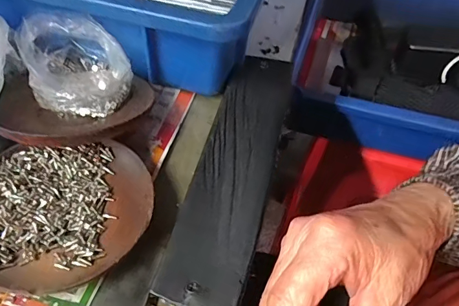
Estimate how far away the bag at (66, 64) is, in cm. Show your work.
Edge pixels: (24, 64), (131, 65)
Actual size ≈ 8.0 cm
Size in pixels = √((131 − 24)² + (65 − 64)²) = 107 px
Focal length ≈ 400 px
Depth = focal length × actual size / size in pixels = 400 × 8.0 / 107 = 29.9 cm
